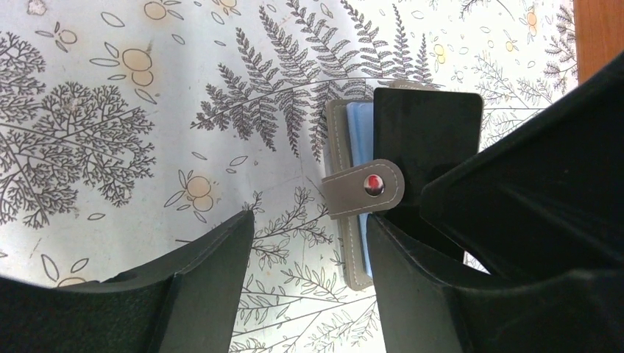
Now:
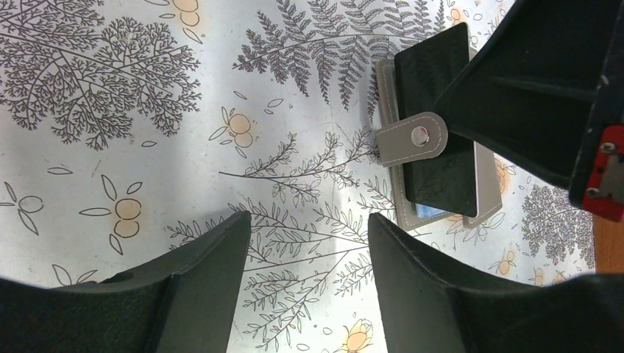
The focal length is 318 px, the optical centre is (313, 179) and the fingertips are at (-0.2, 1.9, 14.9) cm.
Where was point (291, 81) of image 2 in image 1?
[256, 136]
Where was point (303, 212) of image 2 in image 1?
[270, 275]
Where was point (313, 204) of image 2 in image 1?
[281, 266]
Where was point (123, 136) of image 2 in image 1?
[66, 210]
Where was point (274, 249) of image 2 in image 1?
[237, 317]
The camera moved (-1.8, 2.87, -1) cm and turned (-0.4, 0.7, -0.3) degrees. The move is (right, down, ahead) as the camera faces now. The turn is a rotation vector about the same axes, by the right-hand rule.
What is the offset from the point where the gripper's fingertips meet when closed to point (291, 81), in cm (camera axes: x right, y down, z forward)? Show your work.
Match in image 1: (256, 136)
Lens distortion: small
Without the rotation = (256, 136) rotated by (0.4, -0.7, 0.3) degrees = (252, 133)
Parallax in y = 133 - 81 = 52 px
Pixels from centre = 133 - 179 = -46 px
Depth = (focal length * move down - pixels from centre * move ahead) / parallax = (318 * 2.87 - (-46) * (-1)) / 52 = (912.66 - 46) / 52 = 866.66 / 52 = 16.7 cm
Right of the camera = (x - centre x) * depth / focal length = (291 - 313) * 16.7 / 318 = -1.2 cm
Down from the camera = (y - centre y) * depth / focal length = (81 - 179) * 16.7 / 318 = -5.1 cm
From the fingertips = (right, down, depth) - fingertips = (-1.2, -5.1, 16.7) - (-0.2, 1.9, 14.9) = (-1.0, -7.0, 1.8) cm
Between the fingers? no
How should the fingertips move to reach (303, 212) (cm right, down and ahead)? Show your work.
Match in image 1: (270, 275)
Lens distortion: small
Without the rotation = (270, 275) rotated by (0.4, -0.7, 0.3) degrees = (266, 273)
Parallax in y = 273 - 212 = 61 px
Pixels from centre = 273 - 179 = 94 px
Depth = (focal length * move down - pixels from centre * move ahead) / parallax = (318 * 2.87 - 94 * (-1)) / 61 = (912.66 - (-94)) / 61 = 1006.66 / 61 = 16.5 cm
Right of the camera = (x - centre x) * depth / focal length = (303 - 313) * 16.5 / 318 = -0.5 cm
Down from the camera = (y - centre y) * depth / focal length = (212 - 179) * 16.5 / 318 = 1.7 cm
From the fingertips = (right, down, depth) - fingertips = (-0.5, 1.7, 16.5) - (-0.2, 1.9, 14.9) = (-0.3, -0.2, 1.6) cm
Between the fingers? maybe
